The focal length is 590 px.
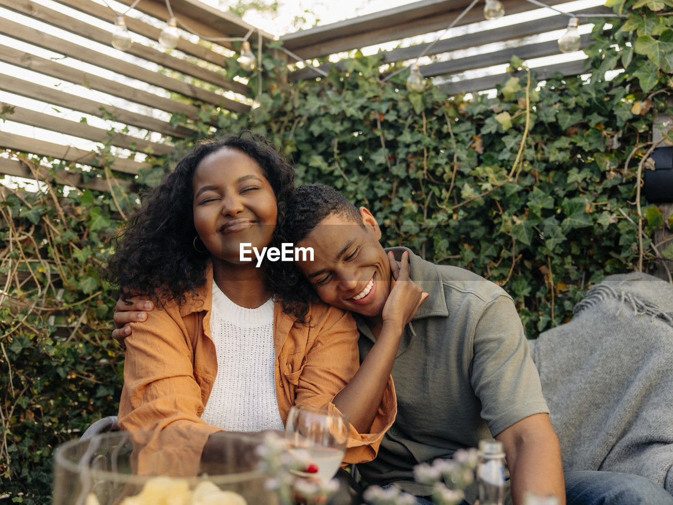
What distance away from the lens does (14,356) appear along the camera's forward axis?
262cm

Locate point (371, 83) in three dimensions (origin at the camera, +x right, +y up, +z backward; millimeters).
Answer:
(194, 939, -3288)

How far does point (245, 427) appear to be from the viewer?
67.7 inches

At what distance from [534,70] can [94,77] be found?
225 cm

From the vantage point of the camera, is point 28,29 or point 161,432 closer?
point 161,432

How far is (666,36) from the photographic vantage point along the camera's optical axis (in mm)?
2396

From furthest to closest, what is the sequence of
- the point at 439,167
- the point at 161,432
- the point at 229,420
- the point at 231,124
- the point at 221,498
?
the point at 231,124 > the point at 439,167 > the point at 229,420 > the point at 161,432 > the point at 221,498

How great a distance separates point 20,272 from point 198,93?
148 centimetres

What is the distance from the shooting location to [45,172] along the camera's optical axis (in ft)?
9.32

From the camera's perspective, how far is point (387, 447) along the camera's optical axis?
5.87 feet

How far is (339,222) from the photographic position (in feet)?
5.80

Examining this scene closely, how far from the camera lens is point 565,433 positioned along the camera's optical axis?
204 centimetres

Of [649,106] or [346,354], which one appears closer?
[346,354]

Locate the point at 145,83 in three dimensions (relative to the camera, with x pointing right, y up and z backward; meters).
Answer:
(-1.11, 0.98, -3.43)

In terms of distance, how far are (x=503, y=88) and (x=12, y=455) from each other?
2.83 meters

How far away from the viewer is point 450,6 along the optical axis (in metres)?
3.17

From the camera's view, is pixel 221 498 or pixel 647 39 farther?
pixel 647 39

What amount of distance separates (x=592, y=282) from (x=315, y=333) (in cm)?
148

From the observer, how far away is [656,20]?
2415 millimetres

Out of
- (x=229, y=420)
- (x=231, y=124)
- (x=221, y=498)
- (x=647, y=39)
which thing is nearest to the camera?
(x=221, y=498)

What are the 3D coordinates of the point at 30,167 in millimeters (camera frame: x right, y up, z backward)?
(-1440, 402, -2776)

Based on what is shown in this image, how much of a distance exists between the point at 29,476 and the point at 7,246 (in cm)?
103

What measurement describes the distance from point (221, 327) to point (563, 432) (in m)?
1.22
